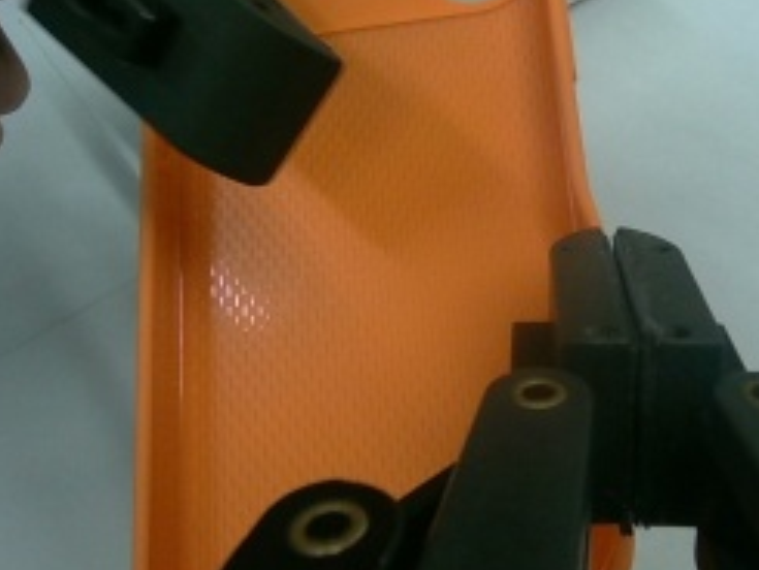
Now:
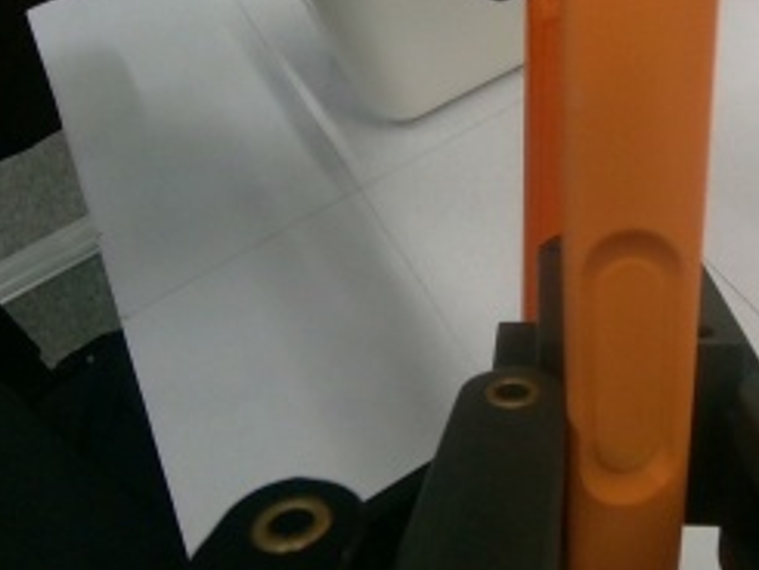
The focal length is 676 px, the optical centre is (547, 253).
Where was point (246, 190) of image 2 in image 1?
[61, 257]
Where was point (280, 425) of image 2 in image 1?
[102, 503]
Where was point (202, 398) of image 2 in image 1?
[10, 484]
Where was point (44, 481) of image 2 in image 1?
out of view
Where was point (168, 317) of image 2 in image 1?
out of view
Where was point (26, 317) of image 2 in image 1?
out of view
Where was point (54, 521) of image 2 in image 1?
out of view
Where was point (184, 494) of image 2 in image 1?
out of view
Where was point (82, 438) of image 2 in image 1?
out of view
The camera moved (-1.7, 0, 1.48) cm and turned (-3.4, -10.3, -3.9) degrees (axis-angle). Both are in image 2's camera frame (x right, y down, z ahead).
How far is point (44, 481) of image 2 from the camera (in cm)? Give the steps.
Match in image 1: out of view, so can't triangulate
Depth by eye ≈ 24.7 cm
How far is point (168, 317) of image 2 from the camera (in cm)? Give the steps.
Match in image 1: out of view, so can't triangulate
Depth by eye ≈ 26.5 cm
